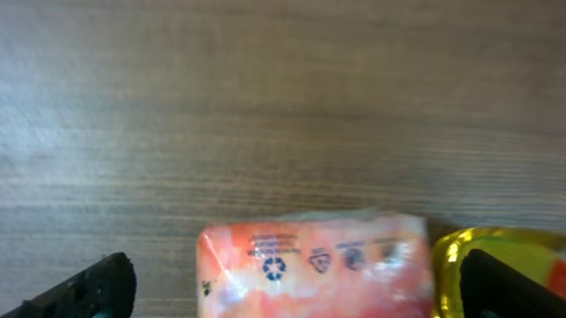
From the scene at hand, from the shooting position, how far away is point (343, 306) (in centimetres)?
7.1

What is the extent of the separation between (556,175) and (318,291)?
0.207 m

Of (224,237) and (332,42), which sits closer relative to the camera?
(224,237)

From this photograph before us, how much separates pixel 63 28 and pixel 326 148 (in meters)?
0.165

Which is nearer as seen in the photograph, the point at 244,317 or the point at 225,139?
the point at 244,317

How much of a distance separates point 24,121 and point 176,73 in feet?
0.274

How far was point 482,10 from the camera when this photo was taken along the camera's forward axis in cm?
21.5

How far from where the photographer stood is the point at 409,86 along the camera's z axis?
0.203 metres

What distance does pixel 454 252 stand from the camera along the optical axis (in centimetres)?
17.8

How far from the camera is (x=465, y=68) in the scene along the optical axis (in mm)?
207

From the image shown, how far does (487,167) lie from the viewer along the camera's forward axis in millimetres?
197

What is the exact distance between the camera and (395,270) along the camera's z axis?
7.4 cm

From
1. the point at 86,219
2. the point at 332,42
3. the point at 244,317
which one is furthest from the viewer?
the point at 332,42

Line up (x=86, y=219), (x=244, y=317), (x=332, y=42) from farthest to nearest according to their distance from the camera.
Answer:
(x=332, y=42), (x=86, y=219), (x=244, y=317)

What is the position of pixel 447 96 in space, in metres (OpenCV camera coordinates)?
(0.102, -0.039, 0.203)

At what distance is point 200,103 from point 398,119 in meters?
0.116

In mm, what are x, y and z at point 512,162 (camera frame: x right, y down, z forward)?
(141, 2, 199)

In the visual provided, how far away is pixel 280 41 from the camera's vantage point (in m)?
0.202

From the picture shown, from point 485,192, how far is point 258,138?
0.454ft

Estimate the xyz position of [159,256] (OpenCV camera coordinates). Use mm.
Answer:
(-64, 50, 178)

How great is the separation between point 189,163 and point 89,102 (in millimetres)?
65

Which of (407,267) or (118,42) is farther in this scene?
(118,42)

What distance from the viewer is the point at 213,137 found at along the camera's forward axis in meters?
0.190
